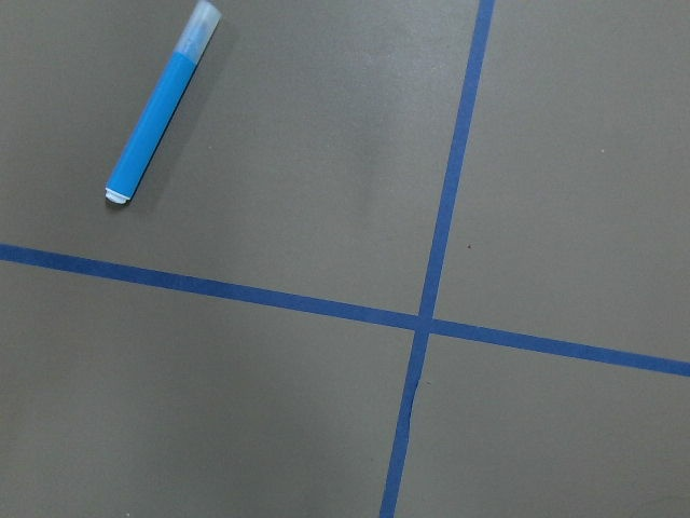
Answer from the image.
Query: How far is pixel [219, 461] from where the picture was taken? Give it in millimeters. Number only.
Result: 322
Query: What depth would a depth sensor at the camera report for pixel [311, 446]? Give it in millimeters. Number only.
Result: 328
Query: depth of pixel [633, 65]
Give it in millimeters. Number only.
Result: 342
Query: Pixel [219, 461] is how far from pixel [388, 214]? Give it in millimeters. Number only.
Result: 195
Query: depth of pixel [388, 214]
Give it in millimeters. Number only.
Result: 328
